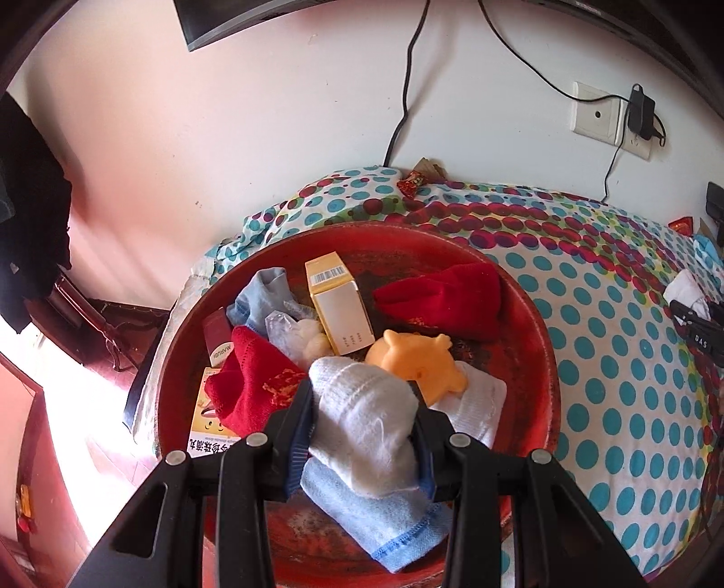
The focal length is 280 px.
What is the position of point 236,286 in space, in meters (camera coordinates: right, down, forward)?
(-0.126, -0.028, 0.271)

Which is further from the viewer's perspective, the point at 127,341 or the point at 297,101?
the point at 127,341

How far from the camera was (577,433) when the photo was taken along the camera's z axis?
0.15 metres

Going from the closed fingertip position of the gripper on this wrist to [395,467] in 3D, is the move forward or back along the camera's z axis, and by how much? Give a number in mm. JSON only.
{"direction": "back", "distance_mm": 47}

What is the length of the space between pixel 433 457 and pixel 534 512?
0.04 m

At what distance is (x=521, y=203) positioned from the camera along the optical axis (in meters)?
0.33

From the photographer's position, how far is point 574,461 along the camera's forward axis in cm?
13.8

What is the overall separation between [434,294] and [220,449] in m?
0.19

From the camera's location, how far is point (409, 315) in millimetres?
199

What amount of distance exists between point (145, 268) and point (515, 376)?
3.796 ft

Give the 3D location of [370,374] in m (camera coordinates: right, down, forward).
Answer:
(0.005, 0.023, 0.104)

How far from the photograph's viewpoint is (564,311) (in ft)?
0.71

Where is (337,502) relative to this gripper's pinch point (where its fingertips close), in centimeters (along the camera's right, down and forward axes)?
(-1.1, 7.6, 0.4)

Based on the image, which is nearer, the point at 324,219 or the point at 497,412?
the point at 497,412

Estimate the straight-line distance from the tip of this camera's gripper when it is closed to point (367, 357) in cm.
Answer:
5.8

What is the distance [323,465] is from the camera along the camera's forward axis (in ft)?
0.47

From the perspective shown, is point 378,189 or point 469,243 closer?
point 469,243

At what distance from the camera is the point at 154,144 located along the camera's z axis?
406mm

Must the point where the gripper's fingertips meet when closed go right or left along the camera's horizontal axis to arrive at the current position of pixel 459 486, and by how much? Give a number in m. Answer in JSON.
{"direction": "right", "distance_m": 0.028}

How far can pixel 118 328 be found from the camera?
3.003ft

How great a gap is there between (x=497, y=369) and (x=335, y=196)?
0.931 ft

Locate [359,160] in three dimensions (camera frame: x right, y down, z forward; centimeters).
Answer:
(0.3, -24.6, 40.0)

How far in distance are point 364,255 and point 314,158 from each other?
241 millimetres

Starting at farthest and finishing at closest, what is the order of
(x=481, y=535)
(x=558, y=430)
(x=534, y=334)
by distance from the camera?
(x=534, y=334)
(x=558, y=430)
(x=481, y=535)

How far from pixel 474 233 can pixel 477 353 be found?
0.16 m

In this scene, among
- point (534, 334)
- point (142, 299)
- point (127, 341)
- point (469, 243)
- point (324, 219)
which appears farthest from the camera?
point (142, 299)

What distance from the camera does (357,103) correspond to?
1.052 ft
